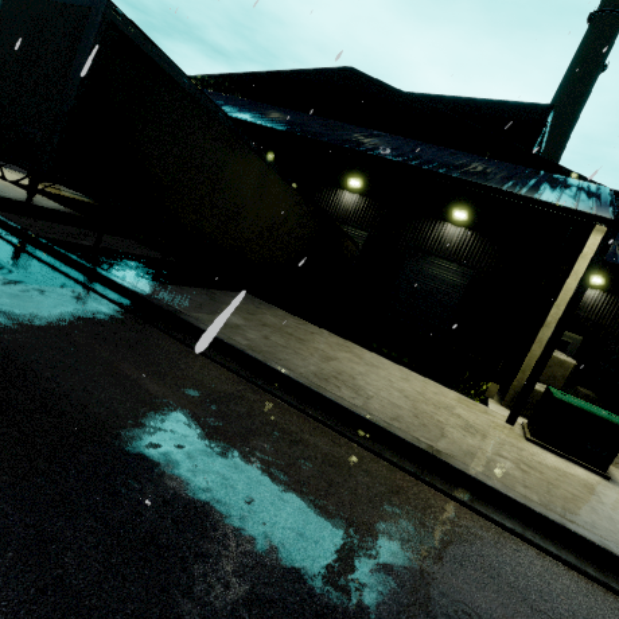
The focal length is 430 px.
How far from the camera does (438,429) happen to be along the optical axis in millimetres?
7223

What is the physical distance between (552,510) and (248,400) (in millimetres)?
4213

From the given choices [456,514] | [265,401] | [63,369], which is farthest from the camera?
[265,401]

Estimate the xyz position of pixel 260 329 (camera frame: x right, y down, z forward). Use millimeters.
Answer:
(-1101, 444, 9308)

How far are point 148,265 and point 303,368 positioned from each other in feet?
20.0

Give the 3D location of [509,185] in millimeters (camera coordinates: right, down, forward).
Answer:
(6016, -3744, 13846)

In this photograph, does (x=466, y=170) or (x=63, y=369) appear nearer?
(x=63, y=369)

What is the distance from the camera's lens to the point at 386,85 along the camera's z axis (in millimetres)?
20566

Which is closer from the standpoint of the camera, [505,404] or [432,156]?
[505,404]

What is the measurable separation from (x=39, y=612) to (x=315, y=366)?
6179 millimetres

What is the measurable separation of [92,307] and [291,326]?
5.02 m

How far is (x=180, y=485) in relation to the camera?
11.8ft

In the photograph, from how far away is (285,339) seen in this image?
365 inches

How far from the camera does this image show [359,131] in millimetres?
19435

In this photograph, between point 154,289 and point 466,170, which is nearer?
point 154,289

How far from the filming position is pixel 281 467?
455 cm

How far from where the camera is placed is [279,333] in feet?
31.6

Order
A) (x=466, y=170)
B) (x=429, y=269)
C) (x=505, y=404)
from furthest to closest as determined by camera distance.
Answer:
1. (x=429, y=269)
2. (x=466, y=170)
3. (x=505, y=404)

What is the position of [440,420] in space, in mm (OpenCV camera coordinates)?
(2331, 2019, 7852)

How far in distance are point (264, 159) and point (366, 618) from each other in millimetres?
10661

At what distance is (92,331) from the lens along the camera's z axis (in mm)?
6117

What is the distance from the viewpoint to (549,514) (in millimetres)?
5497

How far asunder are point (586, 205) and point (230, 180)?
10079 mm
